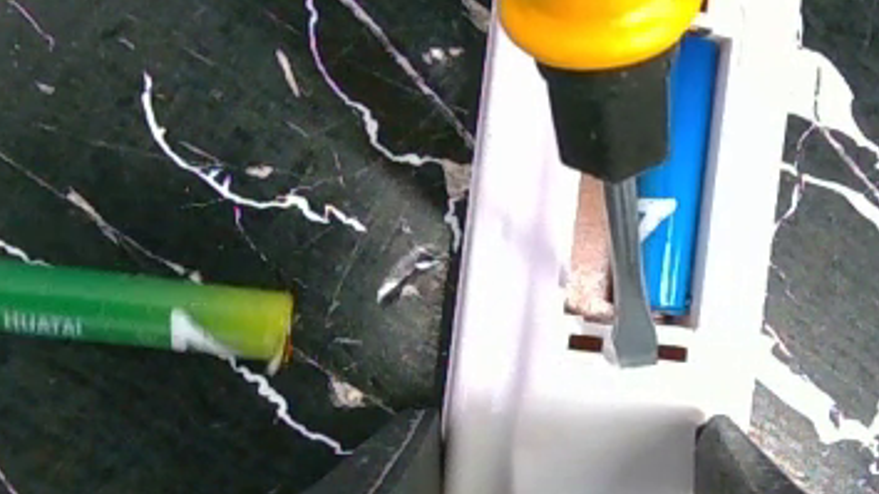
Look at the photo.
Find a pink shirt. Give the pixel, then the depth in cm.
This image doesn't seem to have a pink shirt in it.

Sideways adjustment for the white remote control at x=609, y=331? Use a full sentence.
The TCP must translate sideways to align with the white remote control at x=609, y=331, by 0.7cm to the right.

Locate the blue battery with one point.
x=691, y=184

Report the distance the green battery lies ahead of the fingertips along the gripper's heading. Use a full sentence.
The along-axis distance from the fingertips to the green battery works out to 1.0cm.

